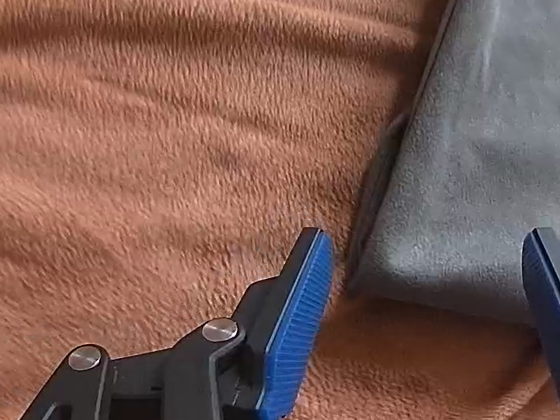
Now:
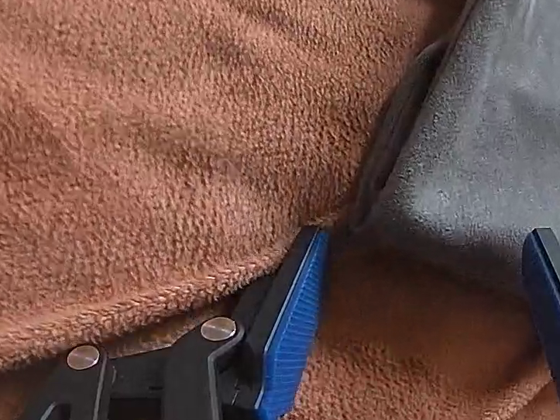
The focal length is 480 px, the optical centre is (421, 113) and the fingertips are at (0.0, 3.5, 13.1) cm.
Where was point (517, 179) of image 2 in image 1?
[486, 221]
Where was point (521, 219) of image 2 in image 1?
[492, 256]
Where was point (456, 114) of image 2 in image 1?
[419, 180]
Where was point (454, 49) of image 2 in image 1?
[412, 123]
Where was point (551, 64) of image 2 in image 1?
[514, 107]
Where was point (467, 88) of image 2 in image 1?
[426, 156]
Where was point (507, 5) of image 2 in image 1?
[458, 72]
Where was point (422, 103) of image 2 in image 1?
[391, 173]
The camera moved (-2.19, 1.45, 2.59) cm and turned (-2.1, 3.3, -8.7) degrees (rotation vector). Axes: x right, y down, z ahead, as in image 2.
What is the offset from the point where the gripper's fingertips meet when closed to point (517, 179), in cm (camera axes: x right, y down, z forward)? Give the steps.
Same point in image 1: (486, 221)
Lens distortion: small
With the camera's turn undone = (486, 221) rotated by (2.1, -3.3, 8.7) degrees = (442, 209)
Shift in x = 442 - 517 = -75 px
Pixels from centre = 442 - 421 = 21 px
Depth = (focal length · move right - pixels from centre · move ahead) / shift = (480 · (-2.19) - 21 · 2.59) / (-75) = (-1051.2 - 54.39) / (-75) = -1105.59 / (-75) = 14.7 cm
Right of the camera = (x - centre x) · depth / focal length = (517 - 421) · 14.7 / 480 = 2.9 cm
Down from the camera = (y - centre y) · depth / focal length = (179 - 113) · 14.7 / 480 = 2.0 cm
Offset = (right, down, depth) - fingertips = (2.9, 2.0, 14.7) - (0.0, 3.5, 13.1) = (2.9, -1.5, 1.6) cm
Between the fingers? no
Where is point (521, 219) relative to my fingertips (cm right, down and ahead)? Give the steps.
Same point in image 1: (492, 256)
Lens distortion: small
With the camera's turn undone = (492, 256) rotated by (2.1, -3.3, 8.7) degrees = (443, 243)
Shift in x = 443 - 521 = -78 px
Pixels from centre = 443 - 421 = 22 px
Depth = (focal length · move right - pixels from centre · move ahead) / shift = (480 · (-2.19) - 22 · 2.59) / (-78) = (-1051.2 - 56.98) / (-78) = -1108.18 / (-78) = 14.2 cm
Right of the camera ≈ 3.1 cm
Down from the camera ≈ 3.3 cm
Offset = (right, down, depth) - fingertips = (3.1, 3.3, 14.2) - (0.0, 3.5, 13.1) = (3.1, -0.2, 1.1) cm
Between the fingers? maybe
